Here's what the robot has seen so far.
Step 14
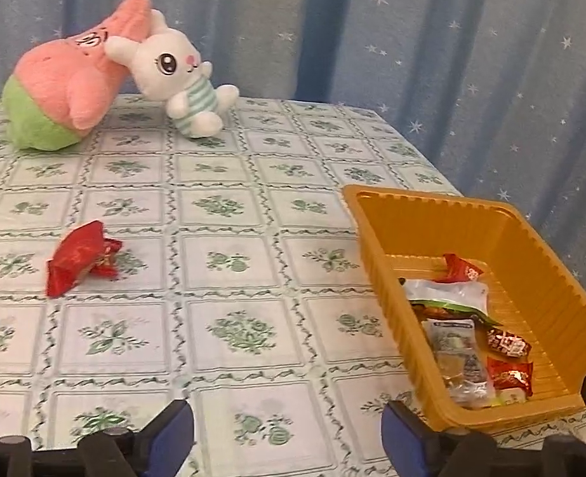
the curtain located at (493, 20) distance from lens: 31.8 in
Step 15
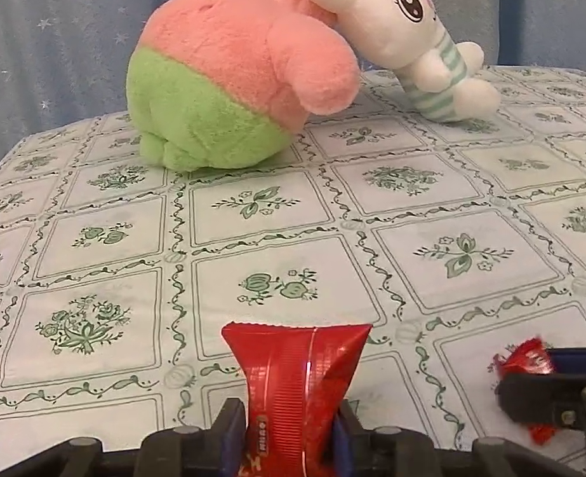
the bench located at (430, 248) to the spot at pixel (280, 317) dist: 3.6 in
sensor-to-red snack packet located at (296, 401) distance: 5.1 in
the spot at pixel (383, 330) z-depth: 8.0 in
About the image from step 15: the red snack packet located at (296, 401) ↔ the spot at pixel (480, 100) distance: 12.9 in
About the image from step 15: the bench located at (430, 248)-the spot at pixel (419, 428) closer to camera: The spot at pixel (419, 428)
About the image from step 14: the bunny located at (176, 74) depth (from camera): 22.4 in
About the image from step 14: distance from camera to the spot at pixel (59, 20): 32.1 in
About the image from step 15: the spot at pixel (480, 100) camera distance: 14.4 in
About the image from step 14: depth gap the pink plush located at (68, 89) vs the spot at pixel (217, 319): 4.7 in
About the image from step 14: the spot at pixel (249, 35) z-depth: 31.0 in
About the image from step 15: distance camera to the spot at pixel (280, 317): 8.4 in
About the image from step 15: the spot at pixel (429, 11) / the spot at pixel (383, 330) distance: 10.9 in
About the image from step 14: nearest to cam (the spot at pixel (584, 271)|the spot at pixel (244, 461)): The spot at pixel (244, 461)
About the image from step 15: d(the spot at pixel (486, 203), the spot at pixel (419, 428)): 6.7 in
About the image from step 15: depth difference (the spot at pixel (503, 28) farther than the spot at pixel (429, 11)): 11.3 in
